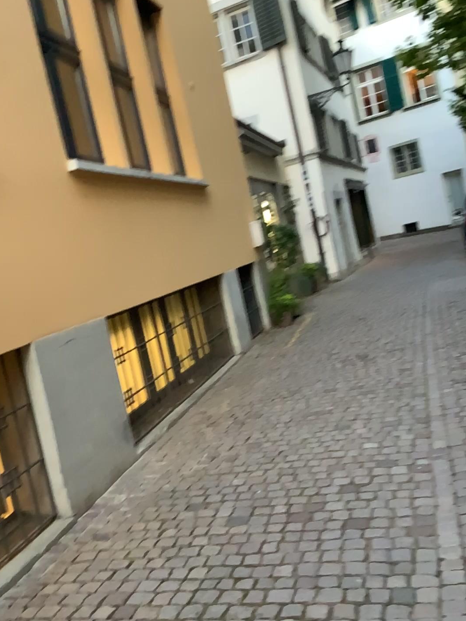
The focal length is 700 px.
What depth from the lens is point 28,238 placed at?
411 cm

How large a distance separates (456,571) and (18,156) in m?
3.20

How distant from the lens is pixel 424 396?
16.3 feet

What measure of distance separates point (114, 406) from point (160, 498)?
981 millimetres

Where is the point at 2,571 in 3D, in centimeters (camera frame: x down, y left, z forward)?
(123, 109, 335)

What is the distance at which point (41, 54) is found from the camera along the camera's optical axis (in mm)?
4732

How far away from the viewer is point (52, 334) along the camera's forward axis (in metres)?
4.18

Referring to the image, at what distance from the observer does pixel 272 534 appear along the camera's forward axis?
130 inches

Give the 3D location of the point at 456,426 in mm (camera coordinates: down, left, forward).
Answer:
(682, -1322, 4255)

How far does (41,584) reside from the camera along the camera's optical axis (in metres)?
3.23

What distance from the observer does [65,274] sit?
4.47m

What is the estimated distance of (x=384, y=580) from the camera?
273 cm

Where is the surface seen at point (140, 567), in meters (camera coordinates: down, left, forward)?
(1.16, 0.42, 3.22)

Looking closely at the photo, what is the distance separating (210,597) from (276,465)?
1.47m

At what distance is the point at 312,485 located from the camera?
3.82 metres
